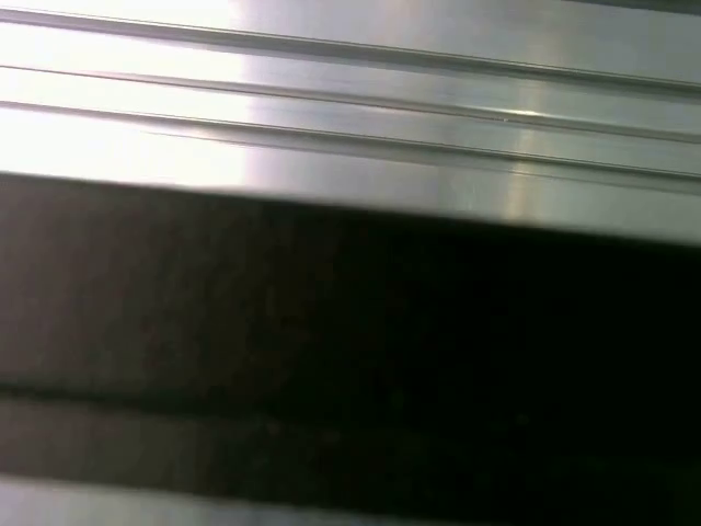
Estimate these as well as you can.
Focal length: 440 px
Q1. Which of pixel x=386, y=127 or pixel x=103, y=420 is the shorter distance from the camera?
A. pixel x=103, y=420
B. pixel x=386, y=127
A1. A

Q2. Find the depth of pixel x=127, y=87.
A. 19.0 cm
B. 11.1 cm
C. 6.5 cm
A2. A

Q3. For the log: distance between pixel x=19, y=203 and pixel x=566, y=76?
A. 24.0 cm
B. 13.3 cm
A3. A

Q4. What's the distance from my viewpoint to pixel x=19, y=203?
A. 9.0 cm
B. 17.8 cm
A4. B

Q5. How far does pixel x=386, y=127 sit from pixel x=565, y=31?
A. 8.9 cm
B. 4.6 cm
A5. A

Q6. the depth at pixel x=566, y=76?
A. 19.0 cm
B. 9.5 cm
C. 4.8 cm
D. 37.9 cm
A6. A

